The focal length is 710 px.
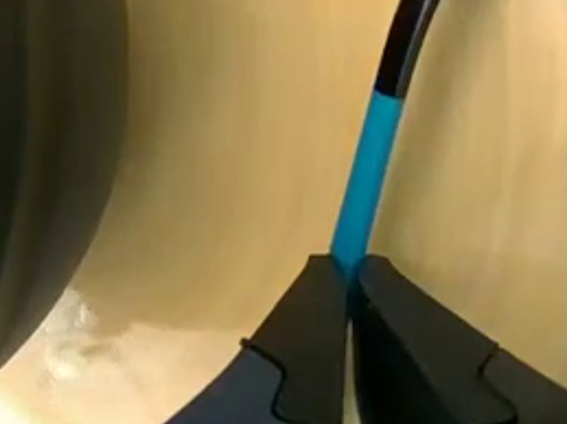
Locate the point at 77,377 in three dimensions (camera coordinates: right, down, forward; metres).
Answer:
(-0.043, 0.034, 0.150)

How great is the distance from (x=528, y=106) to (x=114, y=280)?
0.278 ft

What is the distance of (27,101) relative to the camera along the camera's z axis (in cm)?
9.6

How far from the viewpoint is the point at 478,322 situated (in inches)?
4.24

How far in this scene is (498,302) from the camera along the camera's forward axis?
105 mm

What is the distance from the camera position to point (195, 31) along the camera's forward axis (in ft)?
0.408

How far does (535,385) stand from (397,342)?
0.016m

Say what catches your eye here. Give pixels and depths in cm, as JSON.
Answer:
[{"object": "teal-handled fork", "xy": [417, 9], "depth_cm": 9.9}]

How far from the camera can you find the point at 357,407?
0.097 m

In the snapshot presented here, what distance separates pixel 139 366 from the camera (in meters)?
0.141

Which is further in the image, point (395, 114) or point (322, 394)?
point (395, 114)

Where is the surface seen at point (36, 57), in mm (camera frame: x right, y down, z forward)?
(-34, -22, 97)

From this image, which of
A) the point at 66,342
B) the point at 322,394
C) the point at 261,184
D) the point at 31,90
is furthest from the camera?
the point at 66,342

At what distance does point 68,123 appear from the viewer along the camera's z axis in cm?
10.7

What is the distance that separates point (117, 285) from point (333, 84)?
61 millimetres

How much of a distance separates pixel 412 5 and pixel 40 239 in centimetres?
6.5

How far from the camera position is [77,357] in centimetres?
15.0

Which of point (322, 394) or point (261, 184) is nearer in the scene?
point (322, 394)
